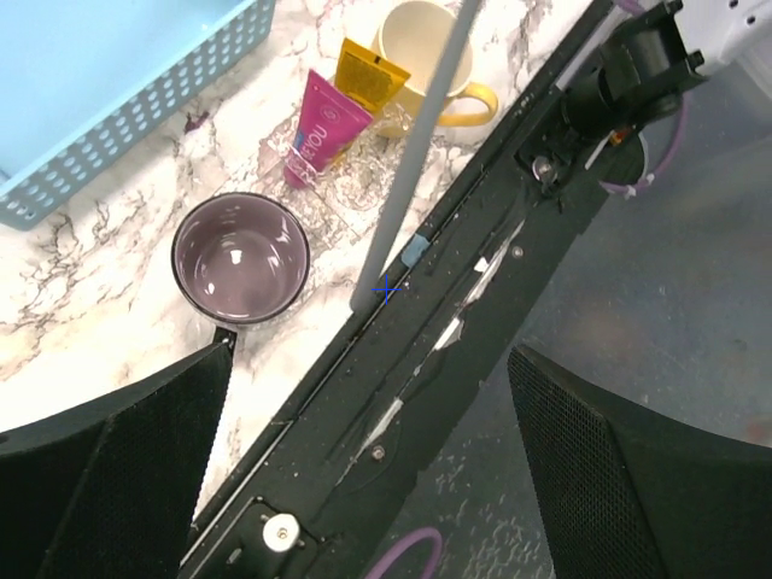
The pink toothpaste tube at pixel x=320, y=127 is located 21.0 cm from the end effector's fingertips.
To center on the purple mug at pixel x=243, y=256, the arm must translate left.
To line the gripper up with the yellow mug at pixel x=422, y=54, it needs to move 3.6 cm to the right.
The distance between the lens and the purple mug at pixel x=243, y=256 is 38.9 cm.
